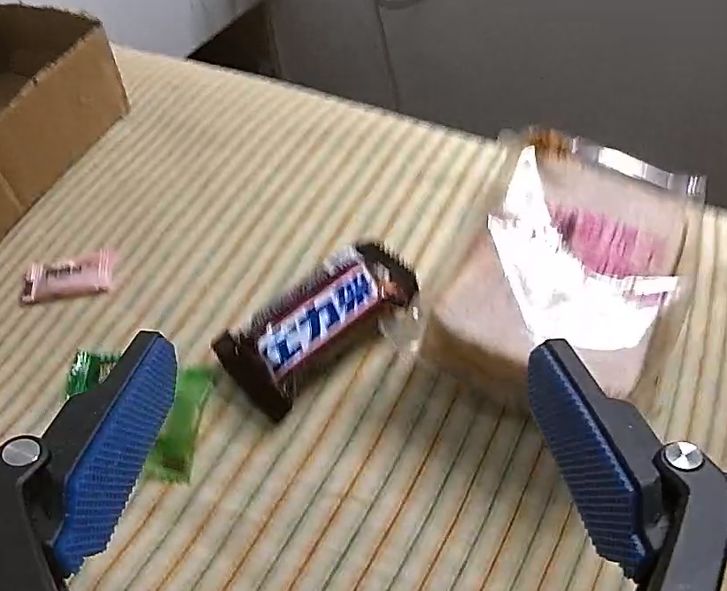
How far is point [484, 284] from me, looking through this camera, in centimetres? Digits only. 19.3
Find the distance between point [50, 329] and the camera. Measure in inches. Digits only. 8.7
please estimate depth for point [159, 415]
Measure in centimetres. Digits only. 10.3
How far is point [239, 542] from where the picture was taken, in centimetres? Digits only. 17.4
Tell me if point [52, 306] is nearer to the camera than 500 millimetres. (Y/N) Y.
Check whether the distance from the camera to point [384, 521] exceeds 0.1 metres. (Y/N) Y.
